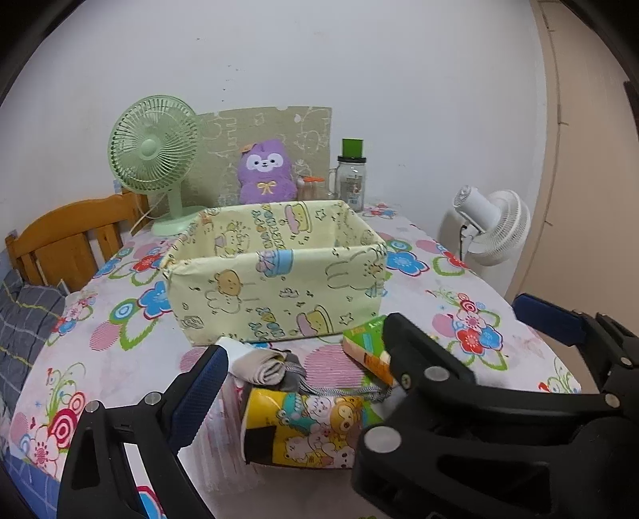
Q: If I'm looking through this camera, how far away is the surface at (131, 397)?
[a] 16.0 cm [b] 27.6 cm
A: [a]
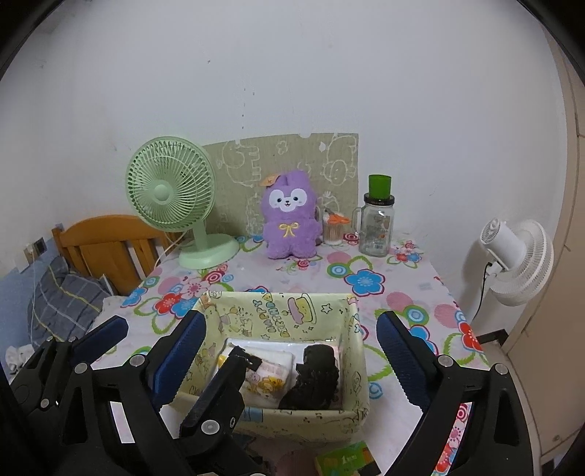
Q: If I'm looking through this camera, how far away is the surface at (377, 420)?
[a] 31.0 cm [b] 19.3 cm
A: [b]
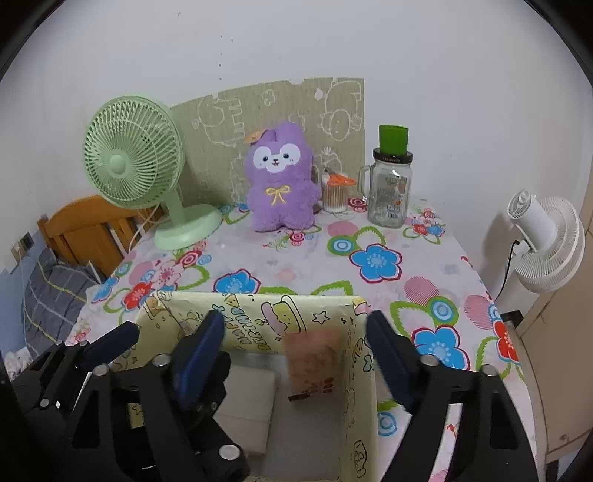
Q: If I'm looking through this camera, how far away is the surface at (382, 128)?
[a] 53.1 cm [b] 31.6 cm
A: [b]
